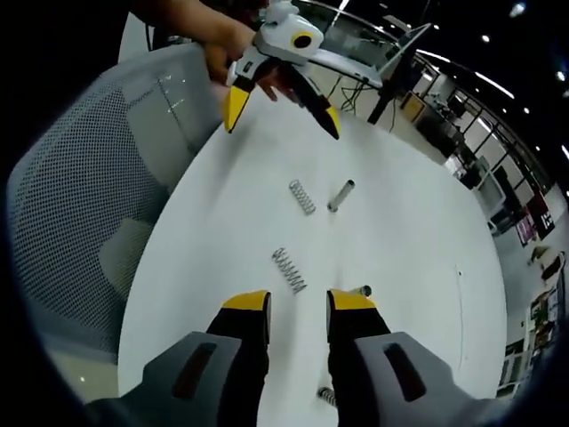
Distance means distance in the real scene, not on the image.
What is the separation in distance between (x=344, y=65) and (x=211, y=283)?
0.562m

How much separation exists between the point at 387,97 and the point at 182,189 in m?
0.679

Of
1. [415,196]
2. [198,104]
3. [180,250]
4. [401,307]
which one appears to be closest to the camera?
[180,250]

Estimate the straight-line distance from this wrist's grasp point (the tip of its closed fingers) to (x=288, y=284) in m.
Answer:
0.071

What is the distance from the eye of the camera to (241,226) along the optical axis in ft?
0.707

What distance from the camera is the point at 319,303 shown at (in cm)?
19.0

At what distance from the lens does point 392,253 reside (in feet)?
0.859

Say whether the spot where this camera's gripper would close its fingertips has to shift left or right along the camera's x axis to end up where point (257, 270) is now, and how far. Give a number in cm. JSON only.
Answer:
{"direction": "left", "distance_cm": 4.1}

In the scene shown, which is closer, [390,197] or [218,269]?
[218,269]

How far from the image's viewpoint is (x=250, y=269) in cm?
19.0

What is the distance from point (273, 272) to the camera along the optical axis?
196 mm

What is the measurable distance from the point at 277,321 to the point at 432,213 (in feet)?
1.411

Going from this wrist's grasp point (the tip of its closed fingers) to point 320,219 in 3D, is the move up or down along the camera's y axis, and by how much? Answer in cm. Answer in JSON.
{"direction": "up", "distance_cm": 4.9}

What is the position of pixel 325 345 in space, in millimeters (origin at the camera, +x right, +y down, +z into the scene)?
(36, 146, 163)

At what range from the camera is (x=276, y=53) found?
177 mm

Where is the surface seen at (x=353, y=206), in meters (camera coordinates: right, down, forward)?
(0.098, -0.005, 0.291)

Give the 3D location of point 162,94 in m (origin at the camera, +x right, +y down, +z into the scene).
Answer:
(-0.180, -0.160, 0.178)

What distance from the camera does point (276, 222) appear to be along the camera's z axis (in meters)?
0.232

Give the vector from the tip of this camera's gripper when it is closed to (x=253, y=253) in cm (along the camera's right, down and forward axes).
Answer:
(-4.6, -1.4, 7.6)

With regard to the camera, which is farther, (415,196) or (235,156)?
(415,196)

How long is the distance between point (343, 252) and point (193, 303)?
190 millimetres

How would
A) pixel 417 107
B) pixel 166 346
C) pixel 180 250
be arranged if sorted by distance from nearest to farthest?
1. pixel 166 346
2. pixel 180 250
3. pixel 417 107

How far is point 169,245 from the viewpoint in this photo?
6.82 inches

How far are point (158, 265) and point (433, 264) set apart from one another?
0.434m

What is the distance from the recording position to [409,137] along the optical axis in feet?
10.247

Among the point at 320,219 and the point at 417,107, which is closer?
the point at 320,219

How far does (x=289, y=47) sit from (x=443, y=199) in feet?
1.861
